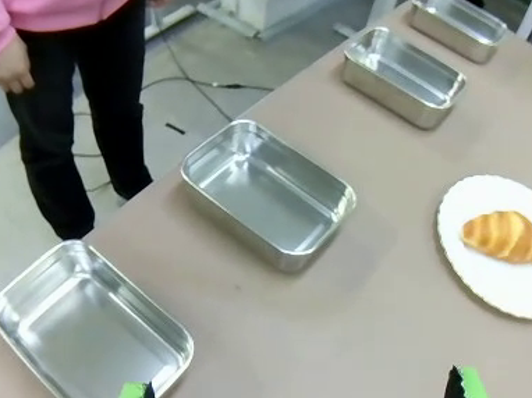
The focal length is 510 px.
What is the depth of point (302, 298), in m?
0.554
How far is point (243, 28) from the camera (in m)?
2.225
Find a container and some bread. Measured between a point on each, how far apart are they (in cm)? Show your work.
Container: at (265, 192), depth ~ 62.0 cm
Bread: at (503, 234), depth ~ 58.6 cm
Difference across the image ~ 30.4 cm
Depth difference = 62.0 - 58.6 = 3.4 cm
Total distance = sqrt(difference across the image**2 + depth difference**2) = sqrt(30.4**2 + 3.4**2) = 30.6 cm
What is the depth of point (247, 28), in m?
2.221
